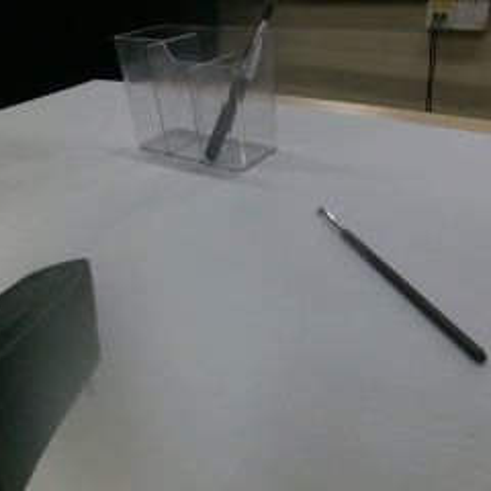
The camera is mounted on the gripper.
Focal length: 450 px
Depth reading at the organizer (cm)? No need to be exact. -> approx. 34cm
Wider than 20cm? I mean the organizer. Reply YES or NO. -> NO
